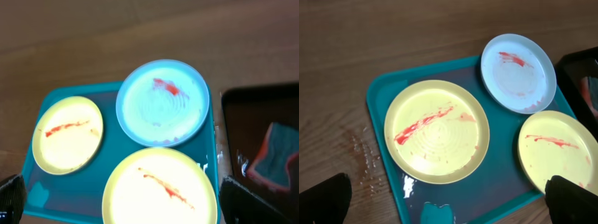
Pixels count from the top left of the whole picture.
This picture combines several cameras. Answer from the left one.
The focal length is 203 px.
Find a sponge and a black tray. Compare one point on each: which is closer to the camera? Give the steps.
Sponge: at (279, 155), depth ≈ 29.8 cm
Black tray: at (242, 124), depth ≈ 35.8 cm
Compare the depths: 29.8 < 35.8
Closer: sponge
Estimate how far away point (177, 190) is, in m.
0.341
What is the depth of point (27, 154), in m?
0.486
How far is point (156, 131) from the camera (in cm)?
40.3
